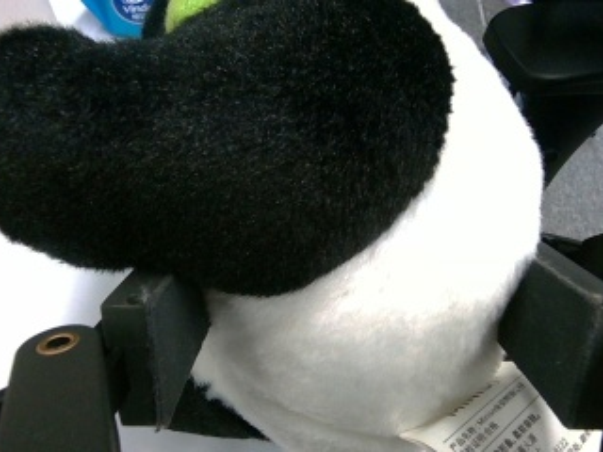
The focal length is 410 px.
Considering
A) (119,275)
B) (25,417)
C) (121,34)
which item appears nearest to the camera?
(25,417)

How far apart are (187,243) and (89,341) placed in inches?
0.83

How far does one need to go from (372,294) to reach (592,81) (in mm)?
337

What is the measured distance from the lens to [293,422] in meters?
0.09

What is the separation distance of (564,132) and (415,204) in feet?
1.36

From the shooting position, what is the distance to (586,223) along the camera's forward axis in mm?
1082

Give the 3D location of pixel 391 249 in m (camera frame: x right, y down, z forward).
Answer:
(0.016, 0.004, 0.073)

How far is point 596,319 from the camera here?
63 millimetres

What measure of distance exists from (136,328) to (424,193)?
0.05m

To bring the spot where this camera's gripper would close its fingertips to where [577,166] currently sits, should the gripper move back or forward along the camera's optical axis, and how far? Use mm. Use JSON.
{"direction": "forward", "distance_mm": 1055}

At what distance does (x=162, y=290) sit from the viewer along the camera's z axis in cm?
7.1

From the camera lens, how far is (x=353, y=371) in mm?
80

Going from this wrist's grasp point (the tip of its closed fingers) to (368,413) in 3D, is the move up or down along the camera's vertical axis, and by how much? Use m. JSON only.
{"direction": "down", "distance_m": 0.032}

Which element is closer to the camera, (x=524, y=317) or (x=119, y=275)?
(x=524, y=317)

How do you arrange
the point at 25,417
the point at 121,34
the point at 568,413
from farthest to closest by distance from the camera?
the point at 121,34, the point at 568,413, the point at 25,417

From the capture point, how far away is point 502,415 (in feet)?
0.28

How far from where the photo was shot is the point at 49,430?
0.153 ft

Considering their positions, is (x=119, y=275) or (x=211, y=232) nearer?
(x=211, y=232)

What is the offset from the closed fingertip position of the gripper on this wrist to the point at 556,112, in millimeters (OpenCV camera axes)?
(224, -113, 257)

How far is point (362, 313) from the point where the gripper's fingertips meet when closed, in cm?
3.9

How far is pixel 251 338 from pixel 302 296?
1.7 centimetres

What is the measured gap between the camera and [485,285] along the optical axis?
7.8cm

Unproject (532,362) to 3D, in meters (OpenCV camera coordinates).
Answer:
(0.045, 0.027, 0.079)

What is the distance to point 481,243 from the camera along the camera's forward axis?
0.07 meters

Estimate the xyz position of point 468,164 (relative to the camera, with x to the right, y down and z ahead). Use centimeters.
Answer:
(2.9, -1.1, 7.1)

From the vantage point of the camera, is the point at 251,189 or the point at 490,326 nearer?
the point at 251,189

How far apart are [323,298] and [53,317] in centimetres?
19.2
